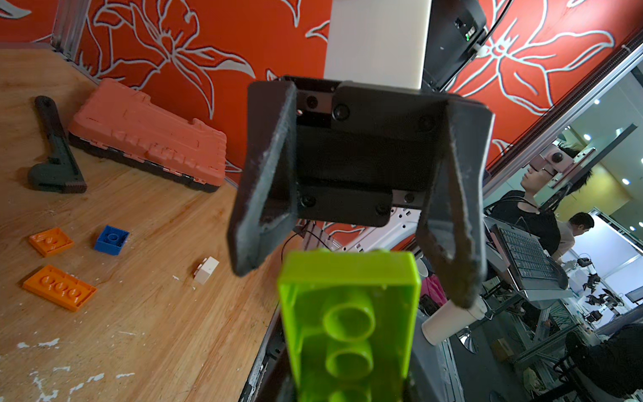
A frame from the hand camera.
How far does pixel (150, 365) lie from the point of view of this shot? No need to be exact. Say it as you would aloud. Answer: Four hundred eight millimetres
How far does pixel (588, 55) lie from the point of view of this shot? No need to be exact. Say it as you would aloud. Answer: Five hundred eighty millimetres
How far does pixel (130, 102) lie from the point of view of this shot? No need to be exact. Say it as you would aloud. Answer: Six hundred fifty-seven millimetres
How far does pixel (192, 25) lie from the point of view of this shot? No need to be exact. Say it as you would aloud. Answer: Seven hundred eighteen millimetres
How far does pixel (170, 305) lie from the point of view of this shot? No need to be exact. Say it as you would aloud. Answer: Four hundred seventy-five millimetres
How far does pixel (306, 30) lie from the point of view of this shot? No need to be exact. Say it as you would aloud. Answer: Six hundred eighty-one millimetres
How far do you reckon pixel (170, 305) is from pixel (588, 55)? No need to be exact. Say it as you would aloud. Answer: Nine hundred sixty-six millimetres
